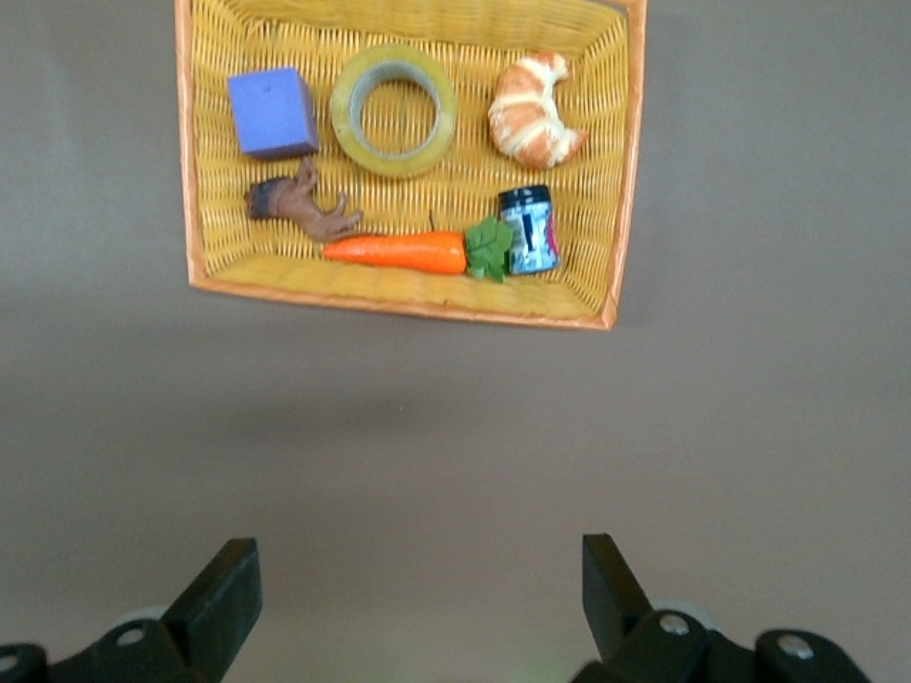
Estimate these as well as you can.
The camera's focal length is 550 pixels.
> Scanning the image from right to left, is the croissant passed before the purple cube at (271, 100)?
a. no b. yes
b. yes
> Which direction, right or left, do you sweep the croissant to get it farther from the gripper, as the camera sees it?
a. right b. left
a. right
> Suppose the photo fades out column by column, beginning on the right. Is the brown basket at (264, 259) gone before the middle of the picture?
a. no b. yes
a. no
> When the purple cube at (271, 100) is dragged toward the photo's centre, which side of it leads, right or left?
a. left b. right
b. right
